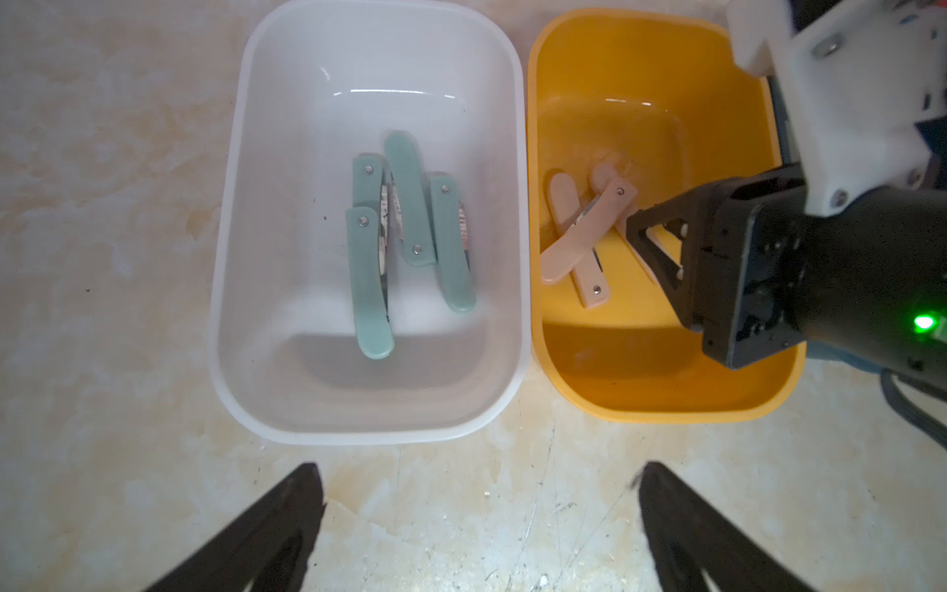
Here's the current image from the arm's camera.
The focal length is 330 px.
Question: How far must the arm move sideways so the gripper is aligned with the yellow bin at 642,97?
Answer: Probably 13.9 cm right.

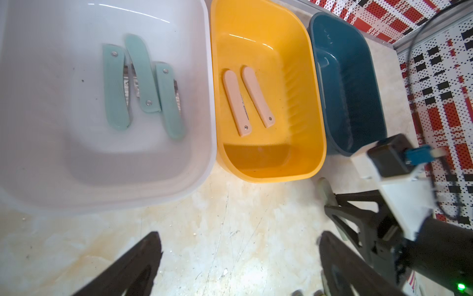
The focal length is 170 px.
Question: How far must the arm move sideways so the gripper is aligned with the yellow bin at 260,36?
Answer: Probably 4.0 cm right.

